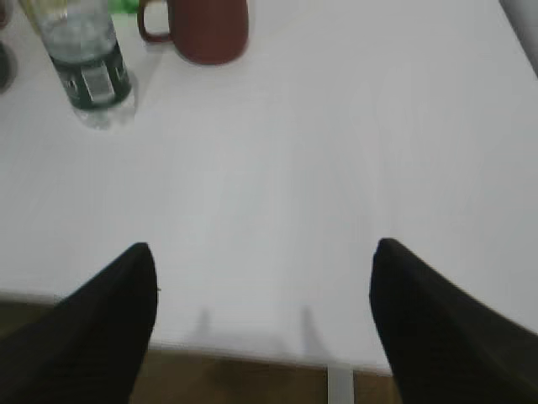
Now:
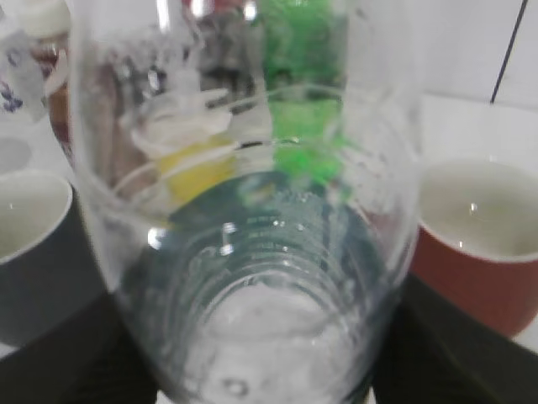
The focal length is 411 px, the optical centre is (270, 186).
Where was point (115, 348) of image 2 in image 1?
on the gripper
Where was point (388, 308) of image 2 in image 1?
on the gripper
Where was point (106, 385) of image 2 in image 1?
on the gripper
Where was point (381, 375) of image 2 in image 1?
on the gripper
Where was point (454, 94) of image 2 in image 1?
out of view
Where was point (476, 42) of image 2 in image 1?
out of view
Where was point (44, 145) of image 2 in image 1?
out of view
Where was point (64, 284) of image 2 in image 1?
out of view
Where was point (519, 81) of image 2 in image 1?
out of view
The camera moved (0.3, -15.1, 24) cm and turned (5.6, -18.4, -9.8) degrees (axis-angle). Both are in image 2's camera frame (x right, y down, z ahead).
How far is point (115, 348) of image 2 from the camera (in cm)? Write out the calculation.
In image 1: it moves with the camera, so can't triangulate
Estimated depth ≈ 7.5 cm
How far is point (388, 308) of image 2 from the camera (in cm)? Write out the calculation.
In image 1: it moves with the camera, so can't triangulate
Estimated depth ≈ 9.4 cm
